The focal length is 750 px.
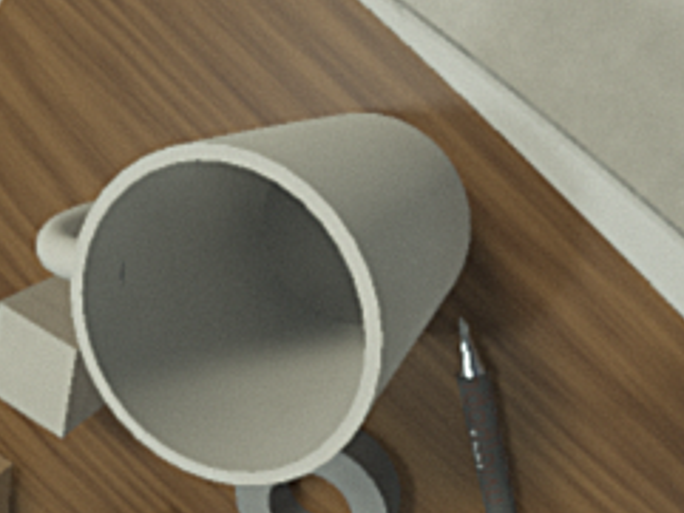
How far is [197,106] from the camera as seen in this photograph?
9.90 inches

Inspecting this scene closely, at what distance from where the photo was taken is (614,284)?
8.64 inches

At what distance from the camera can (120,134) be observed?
0.264 m

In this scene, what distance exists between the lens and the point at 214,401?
0.600ft

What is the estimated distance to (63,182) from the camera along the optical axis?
27.7cm

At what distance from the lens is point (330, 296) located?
24.7 centimetres

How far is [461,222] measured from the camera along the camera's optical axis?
0.709ft

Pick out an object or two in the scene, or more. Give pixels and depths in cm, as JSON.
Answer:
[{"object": "block", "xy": [43, 358], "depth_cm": 25.1}, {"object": "mug", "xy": [262, 287], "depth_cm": 23.8}, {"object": "pen", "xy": [489, 452], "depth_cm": 23.5}]

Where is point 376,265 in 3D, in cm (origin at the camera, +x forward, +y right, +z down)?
(14.0, 0.6, 0.2)

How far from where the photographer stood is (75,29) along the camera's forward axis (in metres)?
0.261
